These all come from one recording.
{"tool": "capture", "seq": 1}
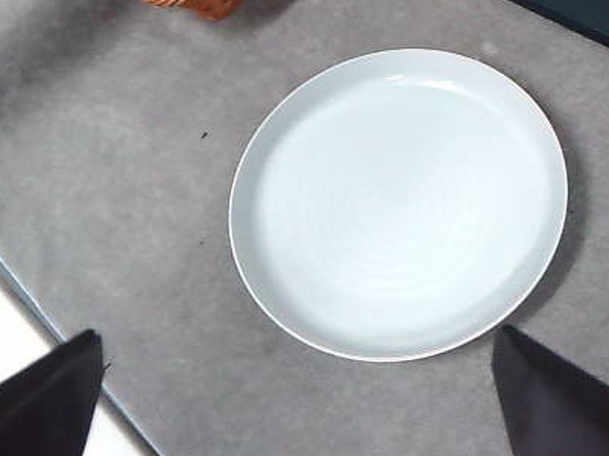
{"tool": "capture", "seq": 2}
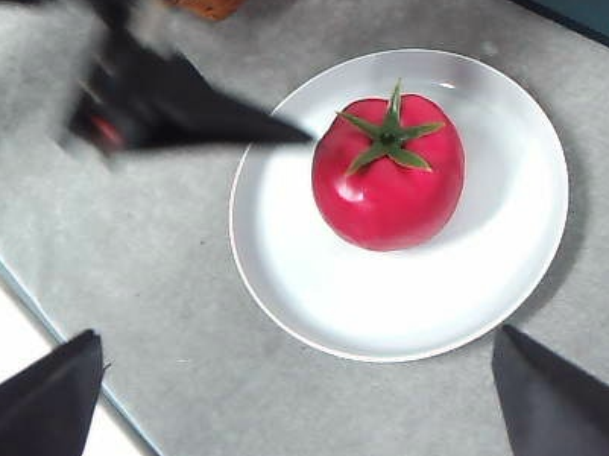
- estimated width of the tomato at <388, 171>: 7.5 cm
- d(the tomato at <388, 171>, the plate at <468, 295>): 8.0 cm
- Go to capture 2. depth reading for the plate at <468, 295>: 34.9 cm
